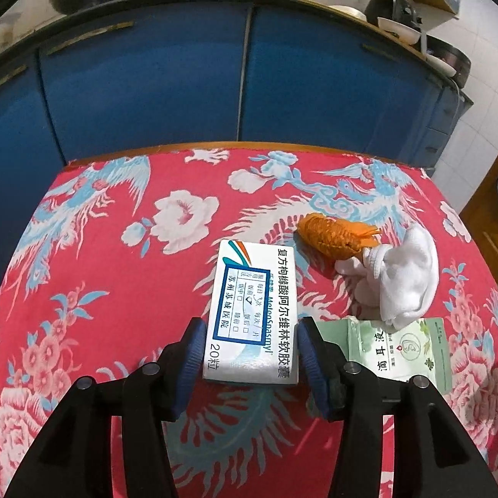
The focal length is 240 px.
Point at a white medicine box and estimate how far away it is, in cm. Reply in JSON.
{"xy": [252, 314], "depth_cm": 11.7}
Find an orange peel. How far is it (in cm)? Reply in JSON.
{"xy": [332, 238], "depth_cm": 14.7}
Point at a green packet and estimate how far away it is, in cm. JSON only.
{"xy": [401, 353], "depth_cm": 11.1}
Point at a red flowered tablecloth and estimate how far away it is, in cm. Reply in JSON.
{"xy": [106, 268], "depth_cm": 15.6}
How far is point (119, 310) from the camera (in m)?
0.139
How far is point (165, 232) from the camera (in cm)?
17.9
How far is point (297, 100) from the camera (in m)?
0.449
